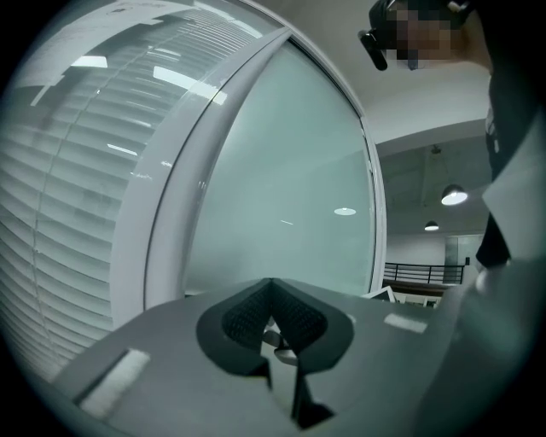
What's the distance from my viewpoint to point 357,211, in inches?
18.2 in
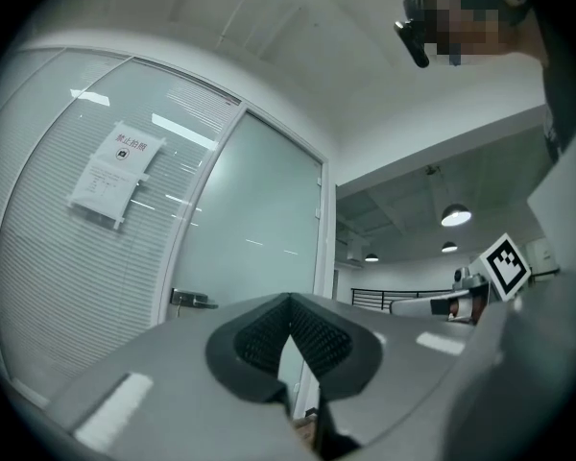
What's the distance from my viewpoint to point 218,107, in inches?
27.8 in
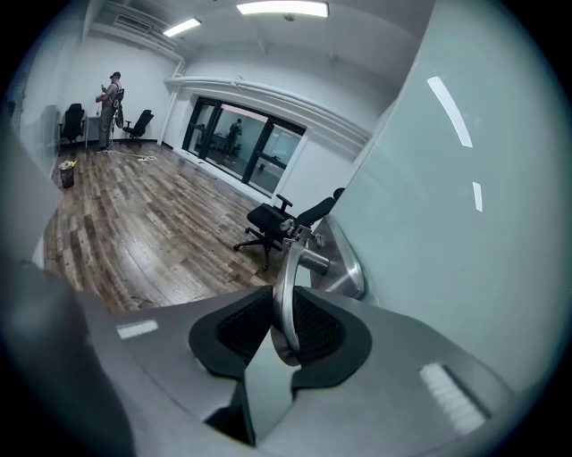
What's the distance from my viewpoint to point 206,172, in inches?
109.3 in
